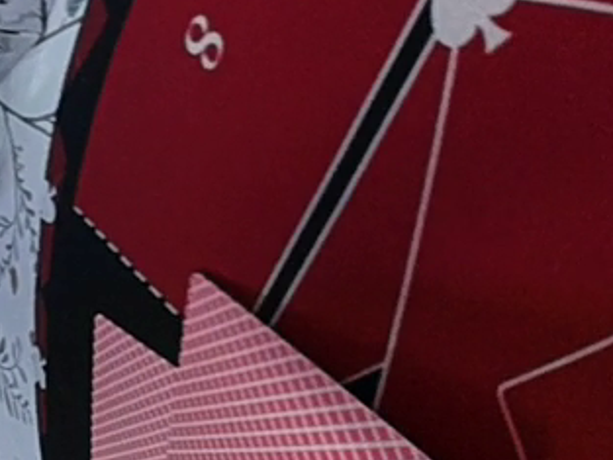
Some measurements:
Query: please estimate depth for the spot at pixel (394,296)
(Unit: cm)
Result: 10.5
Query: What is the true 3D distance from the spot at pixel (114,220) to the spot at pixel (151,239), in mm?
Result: 18
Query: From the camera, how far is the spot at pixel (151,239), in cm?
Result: 15.6
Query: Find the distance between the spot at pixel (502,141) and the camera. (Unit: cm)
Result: 9.0
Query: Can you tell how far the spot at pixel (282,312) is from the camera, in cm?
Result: 12.4
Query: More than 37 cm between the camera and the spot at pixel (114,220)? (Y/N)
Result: N
